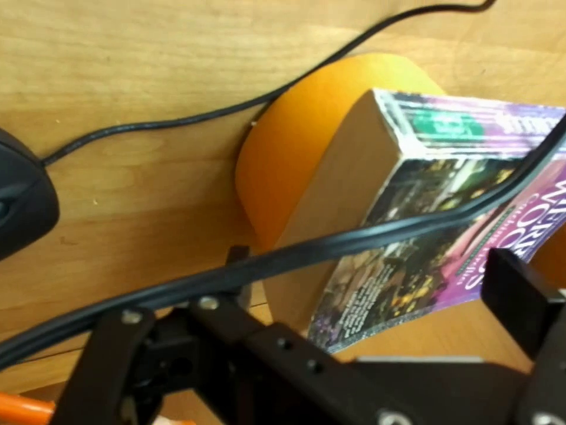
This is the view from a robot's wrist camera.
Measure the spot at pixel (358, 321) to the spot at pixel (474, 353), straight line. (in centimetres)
roughly 29.9 cm

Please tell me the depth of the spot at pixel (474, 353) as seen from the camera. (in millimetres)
roughly 424 mm

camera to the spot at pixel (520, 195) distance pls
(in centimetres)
roughly 17.9 cm

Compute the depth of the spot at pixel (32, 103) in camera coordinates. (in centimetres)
roughly 15.0 cm

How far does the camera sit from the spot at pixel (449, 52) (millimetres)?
roughly 215 mm

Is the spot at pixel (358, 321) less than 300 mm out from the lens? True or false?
true

